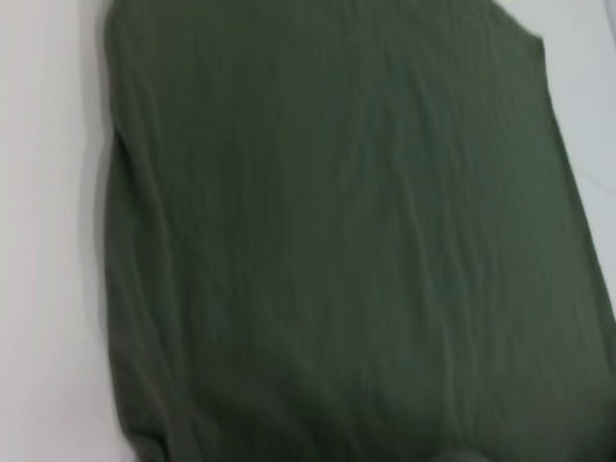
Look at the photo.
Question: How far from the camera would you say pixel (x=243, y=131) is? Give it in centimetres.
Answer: 28.8 centimetres.

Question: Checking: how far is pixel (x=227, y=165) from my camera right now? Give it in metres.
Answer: 0.274 metres.

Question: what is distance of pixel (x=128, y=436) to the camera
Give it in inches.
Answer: 8.1 inches.

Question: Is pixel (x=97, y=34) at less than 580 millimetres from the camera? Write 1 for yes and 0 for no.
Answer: 1

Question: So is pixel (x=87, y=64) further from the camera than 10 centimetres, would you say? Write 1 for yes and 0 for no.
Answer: 1

